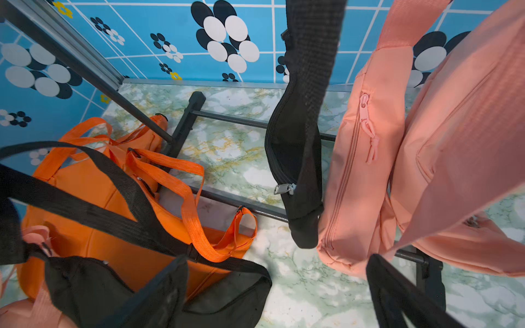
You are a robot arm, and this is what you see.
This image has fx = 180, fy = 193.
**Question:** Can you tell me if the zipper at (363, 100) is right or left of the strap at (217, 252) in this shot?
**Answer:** right

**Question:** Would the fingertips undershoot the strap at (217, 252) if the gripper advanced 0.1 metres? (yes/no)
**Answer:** Yes.

